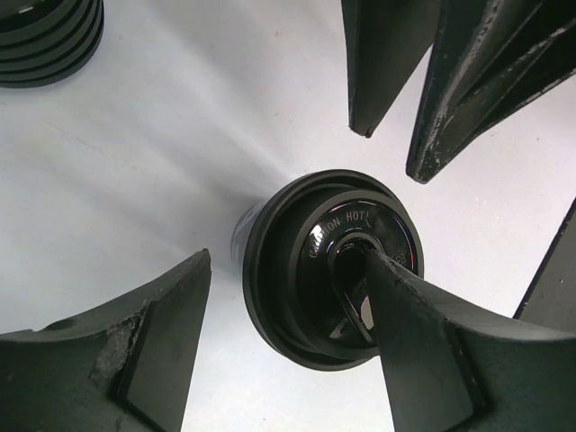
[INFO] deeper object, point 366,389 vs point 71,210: Point 366,389
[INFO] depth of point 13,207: 19.2 cm
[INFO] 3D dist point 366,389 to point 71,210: 24.7 cm
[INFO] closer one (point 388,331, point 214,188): Point 388,331
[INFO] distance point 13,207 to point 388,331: 20.5 cm
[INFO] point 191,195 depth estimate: 22.7 cm
